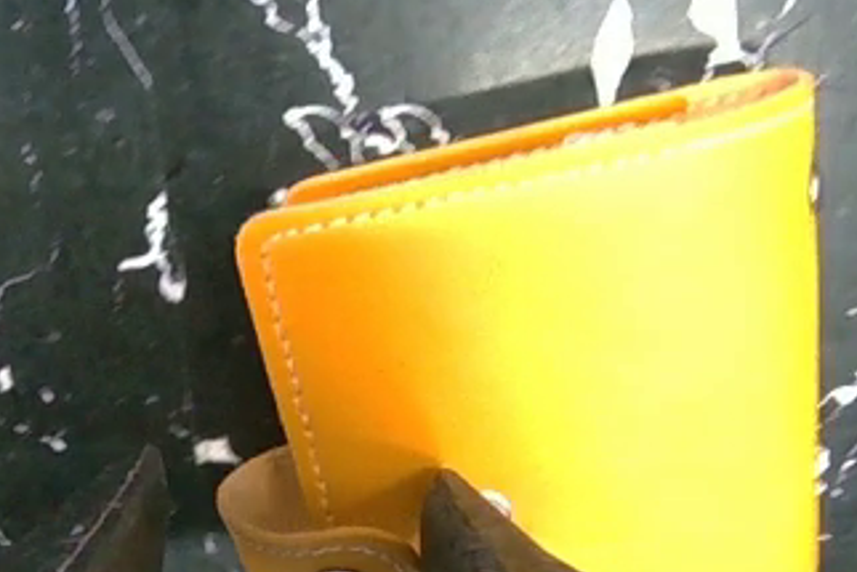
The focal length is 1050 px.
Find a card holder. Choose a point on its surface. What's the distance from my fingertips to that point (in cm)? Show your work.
Where the fingertips would meet: pixel (286, 491), depth ≈ 14.9 cm
Card holder: pixel (560, 312), depth ≈ 13.7 cm
Ahead = object depth - fingertip depth = 13.7 - 14.9 = -1.2 cm
Right of the fingertips ≈ 3.6 cm
Down from the fingertips ≈ -2.5 cm
Total distance = sqrt(ahead^2 + right^2 + down^2) = sqrt((-1.2)^2 + 3.6^2 + (-2.5)^2) = 4.5 cm
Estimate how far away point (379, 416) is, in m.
0.144
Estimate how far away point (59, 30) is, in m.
0.136
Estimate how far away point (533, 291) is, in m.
0.135
